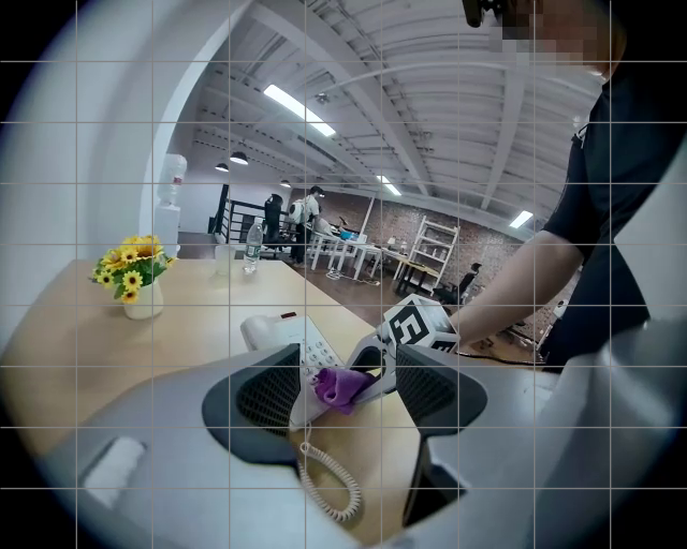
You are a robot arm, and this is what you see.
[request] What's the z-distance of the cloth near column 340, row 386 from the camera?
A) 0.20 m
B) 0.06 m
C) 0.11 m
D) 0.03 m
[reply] A
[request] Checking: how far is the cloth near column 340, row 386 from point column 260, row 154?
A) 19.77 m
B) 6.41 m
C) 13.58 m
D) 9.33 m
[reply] B
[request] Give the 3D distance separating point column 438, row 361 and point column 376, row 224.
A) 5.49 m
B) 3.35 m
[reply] A
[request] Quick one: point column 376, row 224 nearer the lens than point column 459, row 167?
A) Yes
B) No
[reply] B
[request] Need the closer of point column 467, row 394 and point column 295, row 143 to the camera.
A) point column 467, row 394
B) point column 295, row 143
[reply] A
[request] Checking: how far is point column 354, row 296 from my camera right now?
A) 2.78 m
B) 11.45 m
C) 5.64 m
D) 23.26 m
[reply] A
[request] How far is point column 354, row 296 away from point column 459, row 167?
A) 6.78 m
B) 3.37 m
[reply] B
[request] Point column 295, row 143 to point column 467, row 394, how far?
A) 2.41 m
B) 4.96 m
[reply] B
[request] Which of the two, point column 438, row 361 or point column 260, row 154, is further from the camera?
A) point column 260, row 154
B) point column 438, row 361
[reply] A
